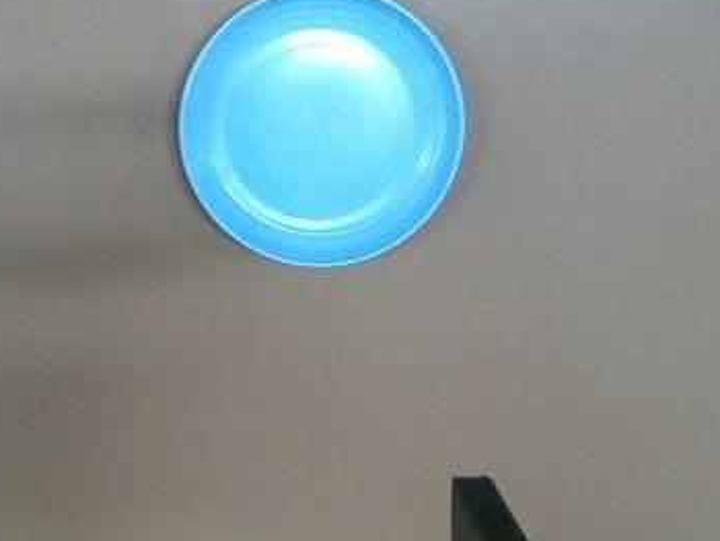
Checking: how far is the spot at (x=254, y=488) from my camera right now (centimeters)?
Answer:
The spot at (x=254, y=488) sits about 65.4 centimeters away.
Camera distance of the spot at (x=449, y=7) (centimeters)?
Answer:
Looks like 55.0 centimeters.
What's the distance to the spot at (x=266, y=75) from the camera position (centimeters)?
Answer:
Estimated at 54.4 centimeters.
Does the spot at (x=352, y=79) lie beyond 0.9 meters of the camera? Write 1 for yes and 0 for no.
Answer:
0
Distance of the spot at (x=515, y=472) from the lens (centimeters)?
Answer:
The depth is 67.3 centimeters.
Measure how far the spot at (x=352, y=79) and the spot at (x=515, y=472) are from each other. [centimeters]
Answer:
Somewhere around 34.4 centimeters.
